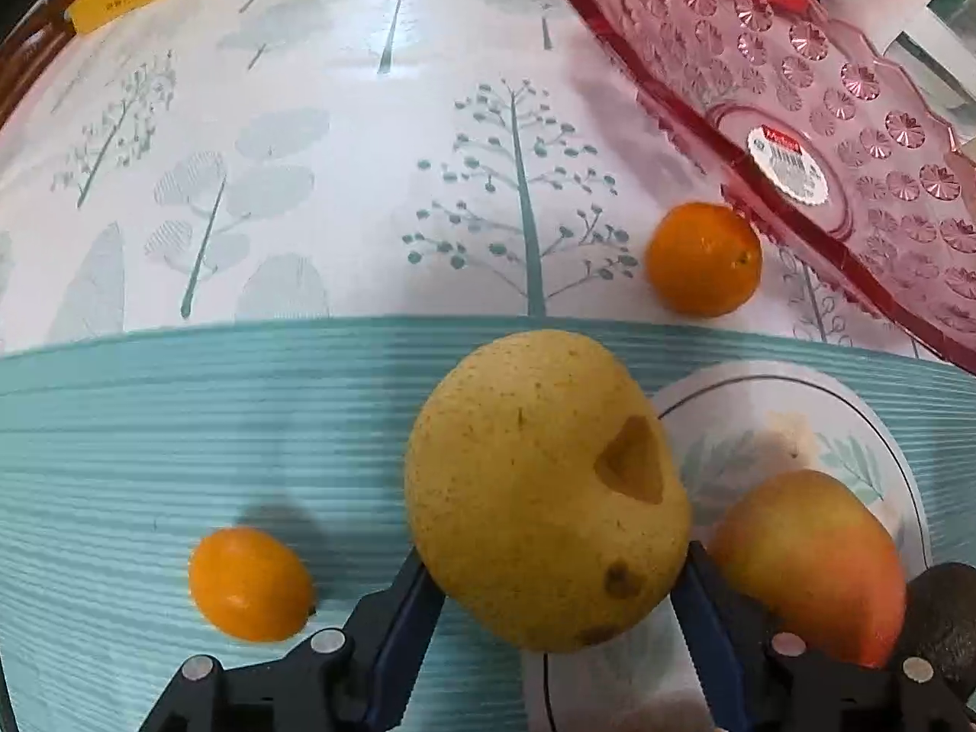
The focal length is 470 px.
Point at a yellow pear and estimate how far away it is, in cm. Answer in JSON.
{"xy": [547, 506], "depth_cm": 7.7}
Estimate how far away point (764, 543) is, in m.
0.102
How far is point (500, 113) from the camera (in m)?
0.168
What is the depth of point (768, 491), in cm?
11.3
